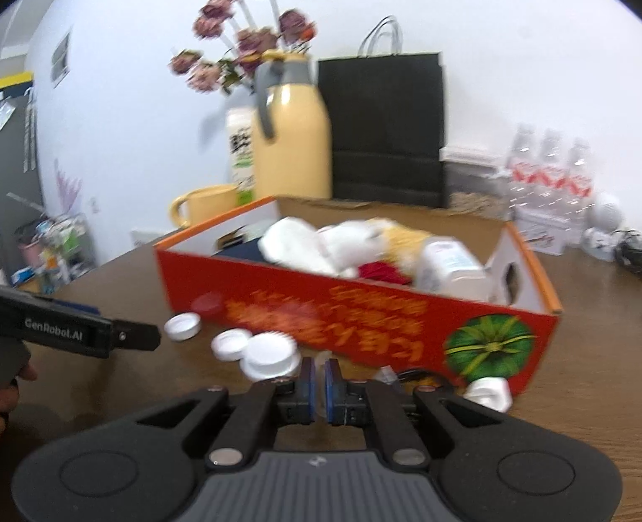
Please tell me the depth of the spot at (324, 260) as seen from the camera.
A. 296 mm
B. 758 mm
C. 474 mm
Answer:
A
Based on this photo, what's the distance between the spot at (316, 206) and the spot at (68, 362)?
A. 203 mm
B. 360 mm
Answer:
B
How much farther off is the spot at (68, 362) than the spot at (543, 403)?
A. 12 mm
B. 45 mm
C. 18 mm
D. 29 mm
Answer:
B
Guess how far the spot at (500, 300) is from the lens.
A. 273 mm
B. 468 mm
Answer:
A
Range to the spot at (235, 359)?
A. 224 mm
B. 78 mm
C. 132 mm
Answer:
A
